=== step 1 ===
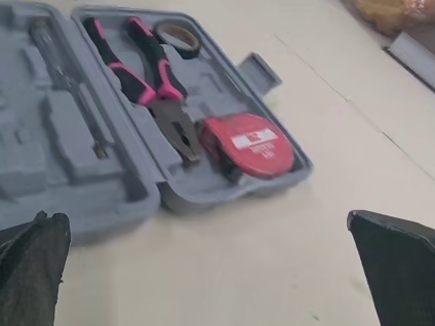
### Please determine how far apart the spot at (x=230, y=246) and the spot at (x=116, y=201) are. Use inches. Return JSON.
{"value_in": 3.0}

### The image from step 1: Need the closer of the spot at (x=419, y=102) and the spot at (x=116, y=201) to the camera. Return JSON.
{"value": "spot at (x=116, y=201)"}

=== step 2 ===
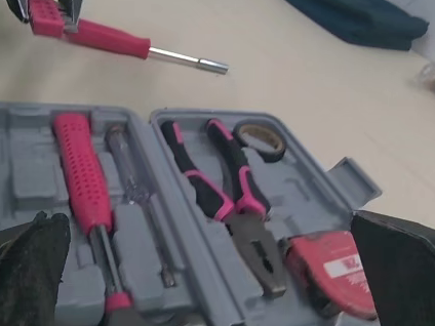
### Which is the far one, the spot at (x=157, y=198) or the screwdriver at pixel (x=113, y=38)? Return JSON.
{"value": "screwdriver at pixel (x=113, y=38)"}

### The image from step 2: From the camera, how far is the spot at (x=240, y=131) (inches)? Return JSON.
{"value_in": 13.6}

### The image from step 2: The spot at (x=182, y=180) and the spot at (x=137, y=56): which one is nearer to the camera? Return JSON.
{"value": "spot at (x=182, y=180)"}

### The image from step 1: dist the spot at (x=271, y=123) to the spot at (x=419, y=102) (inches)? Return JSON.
{"value_in": 12.6}

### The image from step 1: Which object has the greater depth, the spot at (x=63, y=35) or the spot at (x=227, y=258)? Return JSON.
{"value": "spot at (x=63, y=35)"}

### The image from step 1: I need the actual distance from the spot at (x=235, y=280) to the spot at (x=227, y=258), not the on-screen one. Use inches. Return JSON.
{"value_in": 0.6}

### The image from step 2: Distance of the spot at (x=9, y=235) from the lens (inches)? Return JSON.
{"value_in": 2.9}

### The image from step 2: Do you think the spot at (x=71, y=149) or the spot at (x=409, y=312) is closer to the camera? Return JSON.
{"value": "spot at (x=409, y=312)"}

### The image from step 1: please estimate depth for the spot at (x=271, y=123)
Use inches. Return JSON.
{"value_in": 13.0}

